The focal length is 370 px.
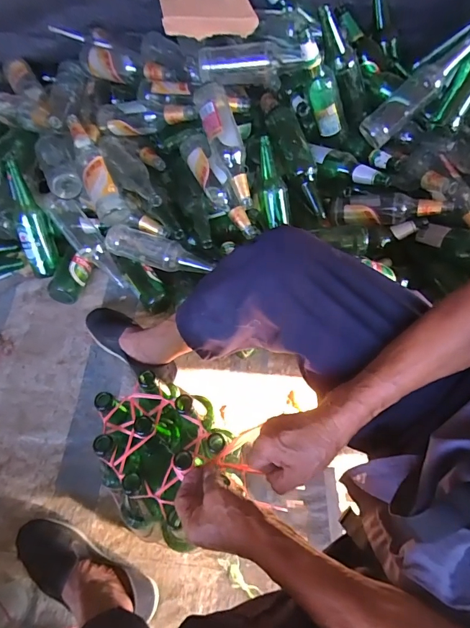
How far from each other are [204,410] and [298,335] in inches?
8.96

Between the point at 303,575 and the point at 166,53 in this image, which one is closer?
the point at 303,575

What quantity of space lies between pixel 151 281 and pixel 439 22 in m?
0.874

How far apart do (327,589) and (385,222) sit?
75.1cm

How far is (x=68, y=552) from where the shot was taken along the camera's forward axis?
58.7 cm

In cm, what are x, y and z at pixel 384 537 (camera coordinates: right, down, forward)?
(15.0, 22.4, 36.3)

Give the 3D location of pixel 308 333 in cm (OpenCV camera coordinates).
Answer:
(9.1, 2.4, 45.7)

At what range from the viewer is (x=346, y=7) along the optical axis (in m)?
0.855

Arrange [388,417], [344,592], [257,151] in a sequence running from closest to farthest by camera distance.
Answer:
1. [344,592]
2. [388,417]
3. [257,151]

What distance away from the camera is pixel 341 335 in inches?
17.24

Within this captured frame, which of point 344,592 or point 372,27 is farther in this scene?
point 372,27

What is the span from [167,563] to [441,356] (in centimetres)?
57.8

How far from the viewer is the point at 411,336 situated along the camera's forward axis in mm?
383

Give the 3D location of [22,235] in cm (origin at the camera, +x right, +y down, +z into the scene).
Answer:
(-47.5, -17.6, 83.4)

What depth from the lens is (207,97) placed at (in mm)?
784

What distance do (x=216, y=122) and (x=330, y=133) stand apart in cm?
27.3

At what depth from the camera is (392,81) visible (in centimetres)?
82.7

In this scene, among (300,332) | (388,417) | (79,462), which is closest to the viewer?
(388,417)

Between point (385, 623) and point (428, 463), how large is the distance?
5.50 inches

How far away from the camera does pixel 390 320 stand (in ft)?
1.405

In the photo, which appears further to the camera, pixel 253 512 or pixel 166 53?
pixel 166 53

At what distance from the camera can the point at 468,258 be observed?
761 mm

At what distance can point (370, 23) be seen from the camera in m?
0.885
